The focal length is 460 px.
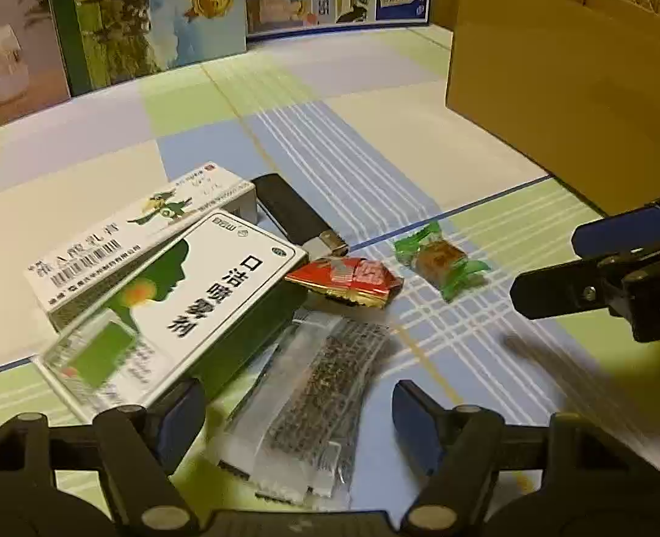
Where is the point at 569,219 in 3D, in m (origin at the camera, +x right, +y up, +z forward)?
(0.161, 0.033, 0.277)

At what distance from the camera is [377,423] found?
0.571 ft

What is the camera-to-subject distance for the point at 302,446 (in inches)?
5.80

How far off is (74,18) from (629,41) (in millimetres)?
456

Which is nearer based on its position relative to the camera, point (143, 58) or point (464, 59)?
point (464, 59)

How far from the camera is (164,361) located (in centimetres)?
15.5

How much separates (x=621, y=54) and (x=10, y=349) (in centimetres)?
38.0

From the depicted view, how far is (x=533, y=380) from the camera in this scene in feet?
0.619

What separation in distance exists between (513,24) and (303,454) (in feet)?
1.017

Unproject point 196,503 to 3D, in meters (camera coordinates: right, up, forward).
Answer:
(-0.047, -0.085, 0.146)

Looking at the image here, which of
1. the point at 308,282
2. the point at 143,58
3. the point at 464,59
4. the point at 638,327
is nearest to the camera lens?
the point at 638,327

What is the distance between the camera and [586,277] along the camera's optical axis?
0.144m

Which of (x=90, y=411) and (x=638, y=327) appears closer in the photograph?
(x=638, y=327)

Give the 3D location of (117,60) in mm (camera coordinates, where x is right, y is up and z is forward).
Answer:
(-213, 214, 397)

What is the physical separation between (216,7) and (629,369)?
0.480m

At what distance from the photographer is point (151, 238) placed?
0.677ft

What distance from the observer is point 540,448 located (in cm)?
8.5

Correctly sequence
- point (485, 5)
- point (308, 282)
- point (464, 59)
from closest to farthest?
1. point (308, 282)
2. point (485, 5)
3. point (464, 59)

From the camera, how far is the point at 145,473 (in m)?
0.070

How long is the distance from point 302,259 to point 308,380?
0.180 ft

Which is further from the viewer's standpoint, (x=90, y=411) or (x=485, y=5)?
(x=485, y=5)

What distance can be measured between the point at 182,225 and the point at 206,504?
5.12 inches

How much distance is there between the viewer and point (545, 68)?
0.903ft
